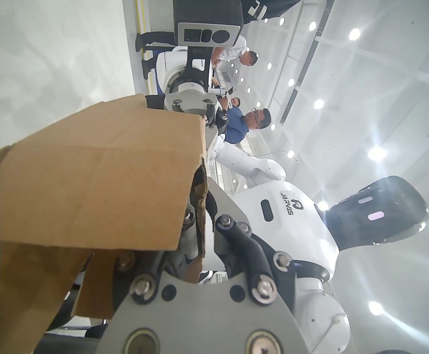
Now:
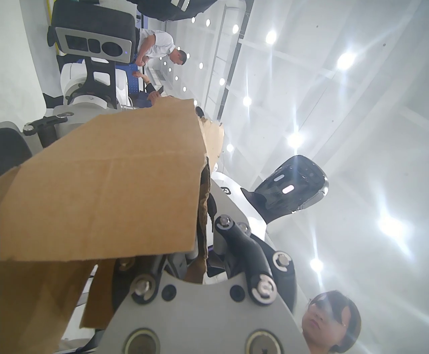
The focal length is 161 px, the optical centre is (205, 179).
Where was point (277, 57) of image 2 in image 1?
[361, 55]
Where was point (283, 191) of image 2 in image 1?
[369, 217]
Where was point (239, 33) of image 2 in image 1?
[317, 30]
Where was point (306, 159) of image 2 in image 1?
[403, 183]
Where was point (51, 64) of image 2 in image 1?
[137, 68]
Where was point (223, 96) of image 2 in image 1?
[291, 98]
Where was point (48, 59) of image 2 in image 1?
[135, 63]
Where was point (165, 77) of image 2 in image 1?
[230, 79]
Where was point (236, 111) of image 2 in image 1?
[304, 114]
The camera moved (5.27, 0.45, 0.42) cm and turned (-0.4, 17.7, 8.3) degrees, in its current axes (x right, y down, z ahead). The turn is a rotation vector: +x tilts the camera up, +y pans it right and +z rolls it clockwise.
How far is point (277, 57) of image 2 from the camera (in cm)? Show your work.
In image 1: (361, 55)
Lens distortion: too large to triangulate
Depth by eye ≈ 377.5 cm
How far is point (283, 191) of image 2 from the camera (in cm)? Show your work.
In image 1: (369, 217)
Lens distortion: too large to triangulate
Depth by eye ≈ 52.8 cm
